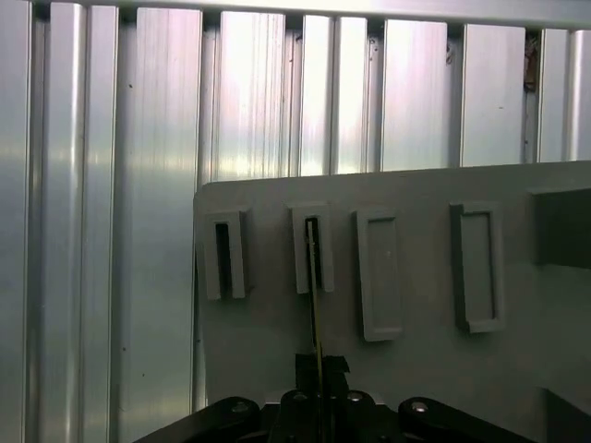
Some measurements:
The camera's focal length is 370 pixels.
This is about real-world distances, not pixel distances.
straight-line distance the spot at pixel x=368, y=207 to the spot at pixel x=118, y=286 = 12 centimetres
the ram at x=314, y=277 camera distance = 16 centimetres
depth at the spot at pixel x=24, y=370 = 17 centimetres
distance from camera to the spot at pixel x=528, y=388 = 17 centimetres
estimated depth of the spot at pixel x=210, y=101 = 18 centimetres
